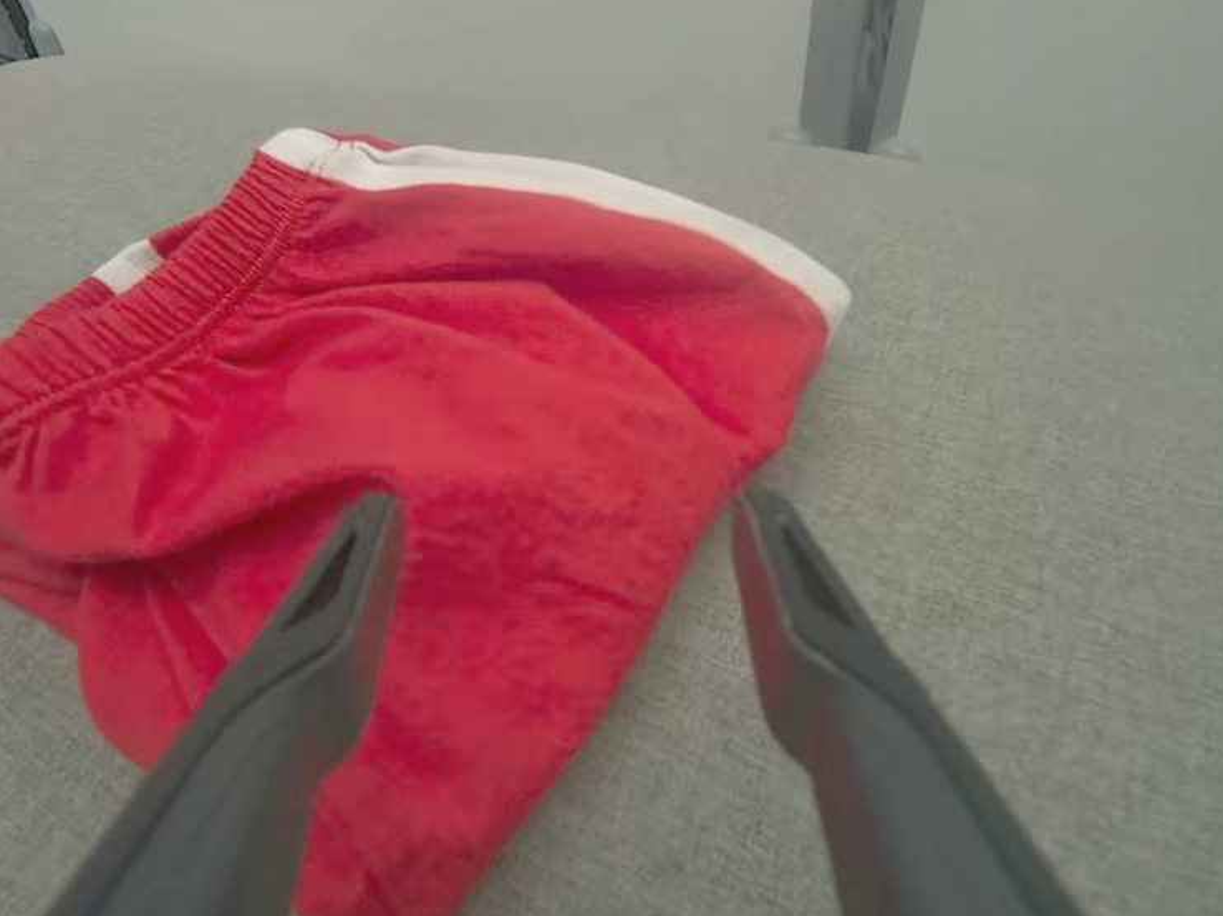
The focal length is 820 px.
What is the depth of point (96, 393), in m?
0.164
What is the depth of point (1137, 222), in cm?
27.8
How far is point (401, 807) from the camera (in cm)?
11.9
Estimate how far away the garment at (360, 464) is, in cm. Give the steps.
Physical size ≈ 15.1 cm
Edge pixels: (106, 734), (628, 181)
Size in pixels = √((628 − 106)² + (734 − 181)²) = 760 px
Distance = focal length × physical size ÷ size in pixels = 820 × 15.1 ÷ 760 = 16.3 cm
